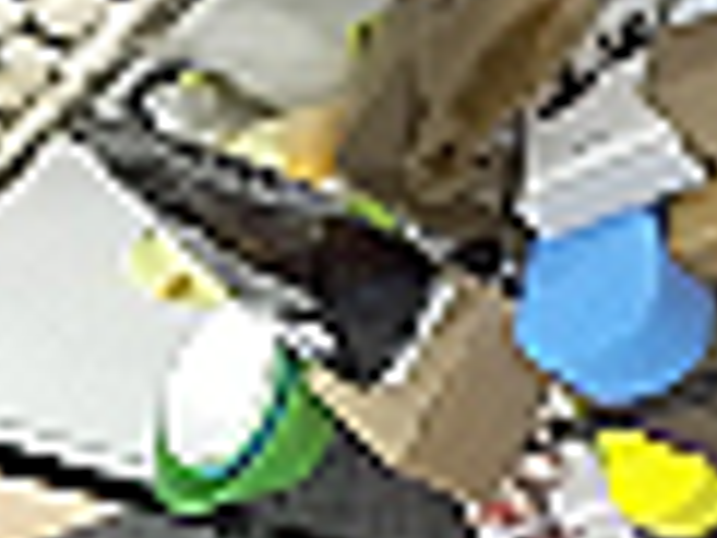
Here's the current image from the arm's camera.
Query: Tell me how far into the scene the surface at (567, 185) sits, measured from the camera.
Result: 24.6 in
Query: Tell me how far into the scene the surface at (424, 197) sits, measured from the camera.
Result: 28.1 in
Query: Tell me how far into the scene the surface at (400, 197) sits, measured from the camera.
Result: 29.8 in
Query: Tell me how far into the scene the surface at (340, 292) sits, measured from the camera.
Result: 25.5 in
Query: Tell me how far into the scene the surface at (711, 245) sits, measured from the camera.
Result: 22.9 in
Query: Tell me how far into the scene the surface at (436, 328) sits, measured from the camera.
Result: 27.2 in
